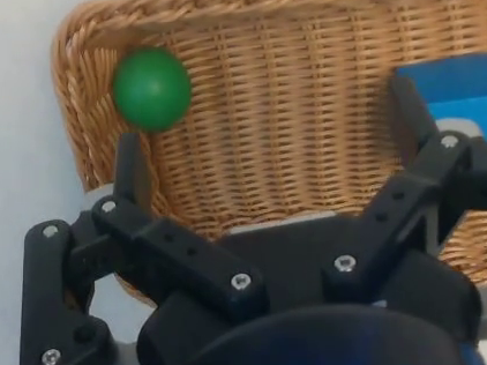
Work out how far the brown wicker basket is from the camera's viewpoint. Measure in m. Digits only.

0.397

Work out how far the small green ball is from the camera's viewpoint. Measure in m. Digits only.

0.377

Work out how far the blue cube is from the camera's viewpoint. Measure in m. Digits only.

0.343

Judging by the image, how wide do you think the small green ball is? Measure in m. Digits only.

0.044

